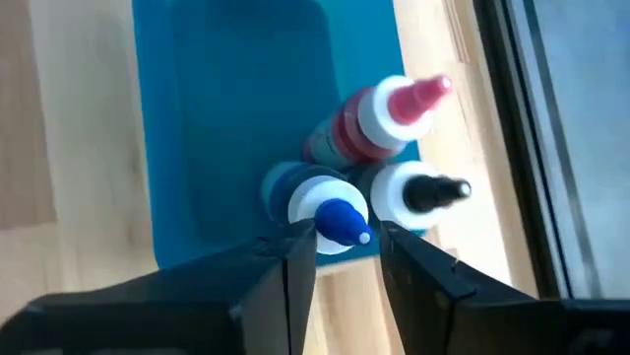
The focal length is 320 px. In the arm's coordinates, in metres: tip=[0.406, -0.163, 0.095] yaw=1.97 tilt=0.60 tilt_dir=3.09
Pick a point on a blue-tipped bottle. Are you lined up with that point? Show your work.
Blue-tipped bottle: pixel (325, 206)
Going straight down, the gripper lands at: (351, 233)
Offset right in the image ≈ -0.010 m
Offset up in the image ≈ 0.009 m
Image right, in the arm's axes = (cos(yaw), sin(yaw)) = (cos(1.97), sin(1.97)) = (-0.389, 0.921)
Image up, in the arm's axes = (-sin(yaw), cos(yaw)) = (-0.921, -0.389)
Move = offset right × image right + offset up × image up = -0.010 × (-0.389, 0.921) + 0.009 × (-0.921, -0.389) = (-0.004, -0.013) m
Target = tip + move = (0.406, -0.163) + (-0.004, -0.013) = (0.402, -0.176) m
Distance to move = √((-0.004)² + (-0.013)²) = 0.014 m
Lined up (within 0.02 m)? 0.014 < 0.02, so yes
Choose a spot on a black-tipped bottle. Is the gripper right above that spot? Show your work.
Black-tipped bottle: pixel (413, 195)
Going straight down, the gripper lands at: (351, 233)
Offset right in the image ≈ 0.024 m
Offset up in the image ≈ 0.014 m
Image right, in the arm's axes = (cos(yaw), sin(yaw)) = (cos(1.97), sin(1.97)) = (-0.389, 0.921)
Image up, in the arm's axes = (-sin(yaw), cos(yaw)) = (-0.921, -0.389)
Move = offset right × image right + offset up × image up = 0.024 × (-0.389, 0.921) + 0.014 × (-0.921, -0.389) = (-0.022, 0.017) m
Target = tip + move = (0.406, -0.163) + (-0.022, 0.017) = (0.384, -0.146) m
Distance to move = √((-0.022)² + 0.017²) = 0.028 m
Lined up (within 0.02 m)? 0.028 ≥ 0.02, so no
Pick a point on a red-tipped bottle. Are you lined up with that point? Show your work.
Red-tipped bottle: pixel (379, 124)
Going straight down, the gripper lands at: (351, 233)
Offset right in the image ≈ 0.014 m
Offset up in the image ≈ 0.042 m
Image right, in the arm's axes = (cos(yaw), sin(yaw)) = (cos(1.97), sin(1.97)) = (-0.389, 0.921)
Image up, in the arm's axes = (-sin(yaw), cos(yaw)) = (-0.921, -0.389)
Move = offset right × image right + offset up × image up = 0.014 × (-0.389, 0.921) + 0.042 × (-0.921, -0.389) = (-0.044, -0.003) m
Target = tip + move = (0.406, -0.163) + (-0.044, -0.003) = (0.362, -0.166) m
Distance to move = √((-0.044)² + (-0.003)²) = 0.044 m
Lined up (within 0.02 m)? 0.044 ≥ 0.02, so no
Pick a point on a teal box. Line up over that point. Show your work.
Teal box: pixel (226, 117)
Going straight down, the gripper lands at: (351, 233)
Offset right in the image ≈ -0.044 m
Offset up in the image ≈ 0.072 m
Image right, in the arm's axes = (cos(yaw), sin(yaw)) = (cos(1.97), sin(1.97)) = (-0.389, 0.921)
Image up, in the arm's axes = (-sin(yaw), cos(yaw)) = (-0.921, -0.389)
Move = offset right × image right + offset up × image up = -0.044 × (-0.389, 0.921) + 0.072 × (-0.921, -0.389) = (-0.049, -0.069) m
Target = tip + move = (0.406, -0.163) + (-0.049, -0.069) = (0.357, -0.232) m
Distance to move = √((-0.049)² + (-0.069)²) = 0.085 m
Already lined up (within 0.02 m)? 0.085 ≥ 0.02, so no
